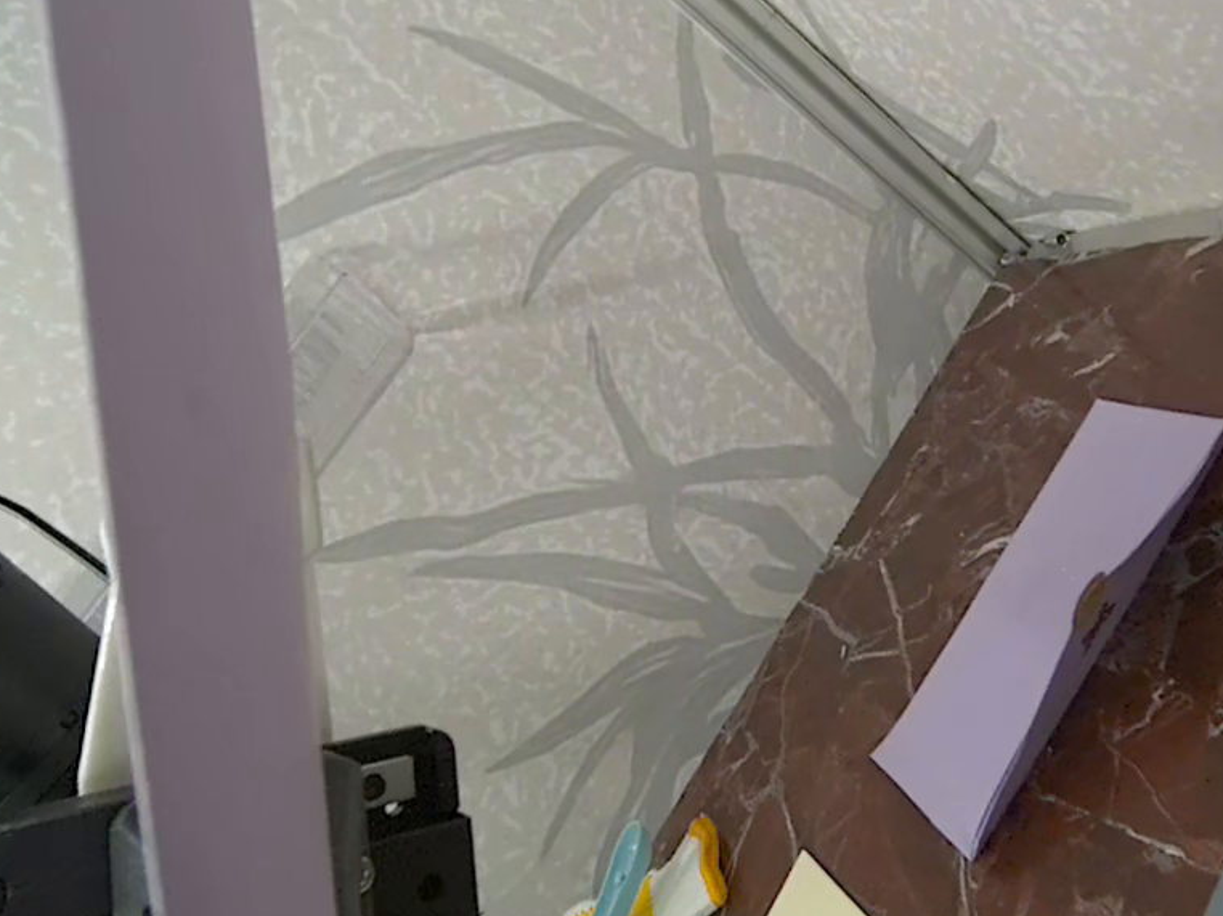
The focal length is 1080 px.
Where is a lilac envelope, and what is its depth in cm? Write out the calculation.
Pixel: (963, 724)
Opposite edges: (922, 808), (1167, 411)
Apparent size = √((1167 − 922)² + (808 − 411)²) = 467 px
Physical size ≈ 21.9 cm
Depth = focal length × physical size ÷ apparent size = 1080 × 21.9 ÷ 467 = 50.6 cm
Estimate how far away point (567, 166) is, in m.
0.764
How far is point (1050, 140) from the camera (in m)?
0.703
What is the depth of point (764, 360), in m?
0.814
